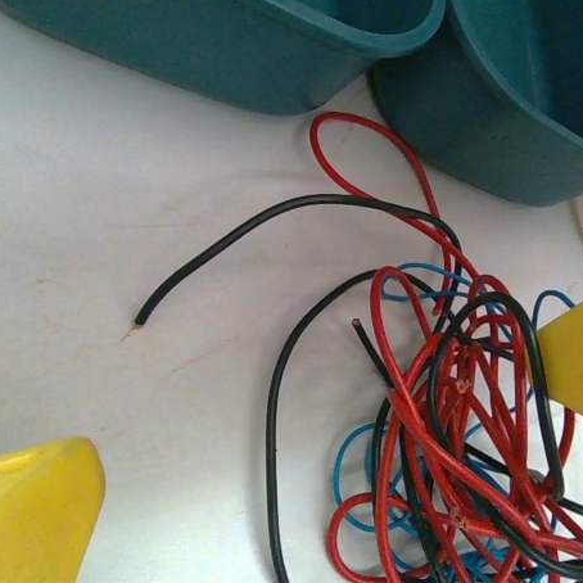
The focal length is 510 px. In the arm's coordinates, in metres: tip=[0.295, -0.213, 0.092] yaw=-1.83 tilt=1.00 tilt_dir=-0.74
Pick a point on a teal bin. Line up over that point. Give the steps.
Teal bin: at (519, 31)
Spot straight below the gripper: (205, 471)
Offset right in the image ≈ 0.189 m
Offset up in the image ≈ 0.282 m
Image right, in the arm's axes = (cos(yaw), sin(yaw)) = (cos(-1.83), sin(-1.83)) = (-0.256, -0.967)
Image up, in the arm's axes = (-sin(yaw), cos(yaw)) = (0.967, -0.256)
Move = offset right · image right + offset up · image up = 0.189 · (-0.256, -0.967) + 0.282 · (0.967, -0.256) = (0.224, -0.255) m
Goal = tip + move = (0.295, -0.213) + (0.224, -0.255) = (0.519, -0.468) m
Distance to move = √(0.224² + (-0.255)²) = 0.339 m
Lined up already (within 0.02 m)? 0.339 ≥ 0.02, so no
